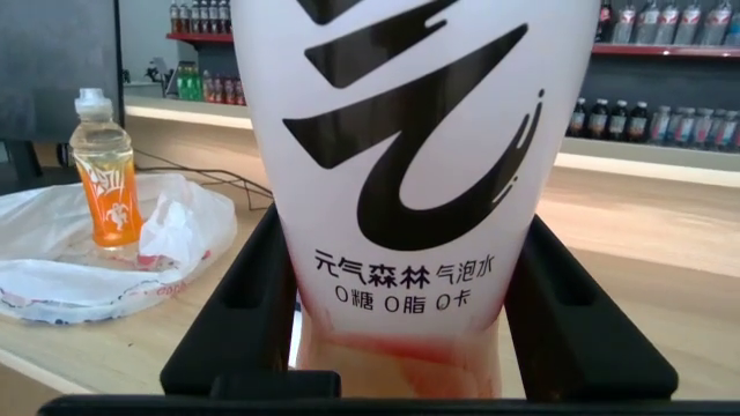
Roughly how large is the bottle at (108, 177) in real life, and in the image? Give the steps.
Actual span ≈ 21.8 cm
Edges: (87, 88), (126, 248)
Span in pixels = √((126 − 87)² + (248 − 88)²) = 165 px
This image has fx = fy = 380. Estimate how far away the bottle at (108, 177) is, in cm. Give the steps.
Depth = focal length × actual span ÷ span in pixels = 380 × 21.8 ÷ 165 = 50.2 cm
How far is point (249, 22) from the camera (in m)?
0.060
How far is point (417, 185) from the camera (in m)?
0.065
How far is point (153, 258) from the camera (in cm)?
50.8
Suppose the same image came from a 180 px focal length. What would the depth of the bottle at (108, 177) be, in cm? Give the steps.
Depth = focal length × actual span ÷ span in pixels = 180 × 21.8 ÷ 165 = 23.8 cm
